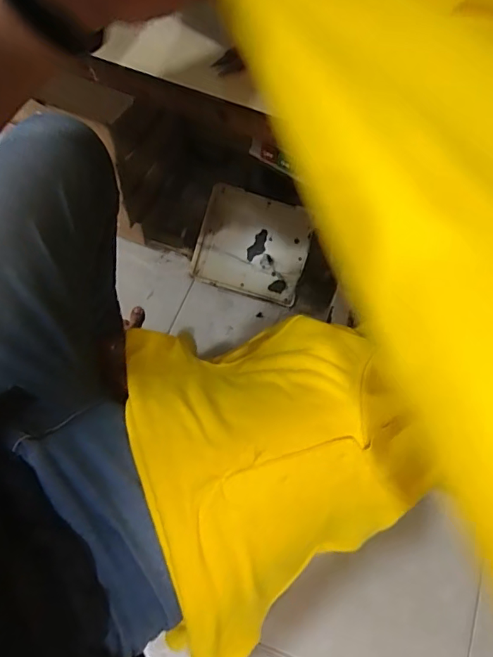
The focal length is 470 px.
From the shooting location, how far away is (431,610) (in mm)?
934

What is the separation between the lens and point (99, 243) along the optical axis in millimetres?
607

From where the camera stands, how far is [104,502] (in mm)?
448

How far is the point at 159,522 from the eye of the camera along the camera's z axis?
44.8 centimetres

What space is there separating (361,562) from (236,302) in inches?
23.41

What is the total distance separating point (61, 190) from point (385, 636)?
3.119 ft

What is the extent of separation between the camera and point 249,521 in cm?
45.5

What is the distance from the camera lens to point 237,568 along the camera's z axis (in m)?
0.455

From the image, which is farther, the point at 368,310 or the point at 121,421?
the point at 121,421

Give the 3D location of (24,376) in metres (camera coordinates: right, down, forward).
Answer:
(-0.224, 0.047, 0.495)

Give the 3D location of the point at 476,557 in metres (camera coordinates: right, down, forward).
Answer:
(0.436, 0.430, 0.927)

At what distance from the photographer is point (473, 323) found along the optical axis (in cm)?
20.5

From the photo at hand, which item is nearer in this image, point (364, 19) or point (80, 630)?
point (364, 19)

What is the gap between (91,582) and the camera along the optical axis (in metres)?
0.423

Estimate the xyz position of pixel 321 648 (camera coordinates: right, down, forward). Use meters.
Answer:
(0.140, 0.585, 0.929)

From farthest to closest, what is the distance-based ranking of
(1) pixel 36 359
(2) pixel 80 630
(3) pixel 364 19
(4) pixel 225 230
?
1. (4) pixel 225 230
2. (1) pixel 36 359
3. (2) pixel 80 630
4. (3) pixel 364 19

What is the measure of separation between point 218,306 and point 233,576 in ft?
2.391

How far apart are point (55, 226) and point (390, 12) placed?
44.2cm

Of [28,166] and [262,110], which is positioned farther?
[28,166]

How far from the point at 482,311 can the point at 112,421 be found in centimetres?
40.1

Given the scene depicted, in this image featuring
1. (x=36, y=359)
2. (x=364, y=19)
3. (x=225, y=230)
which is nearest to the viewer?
(x=364, y=19)

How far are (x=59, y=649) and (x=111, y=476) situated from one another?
0.129 m

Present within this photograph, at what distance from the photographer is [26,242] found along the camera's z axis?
53.3cm
